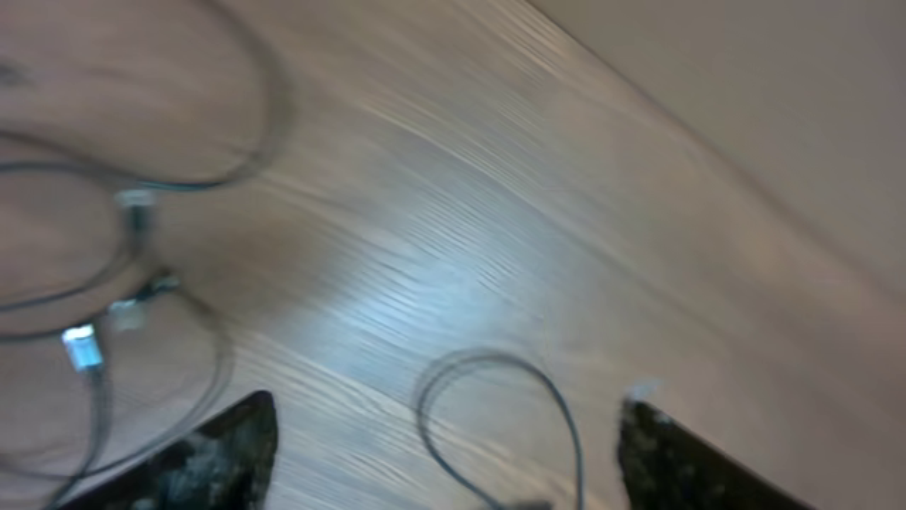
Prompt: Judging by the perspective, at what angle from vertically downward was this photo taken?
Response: 17 deg

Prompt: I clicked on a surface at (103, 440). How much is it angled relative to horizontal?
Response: 0 deg

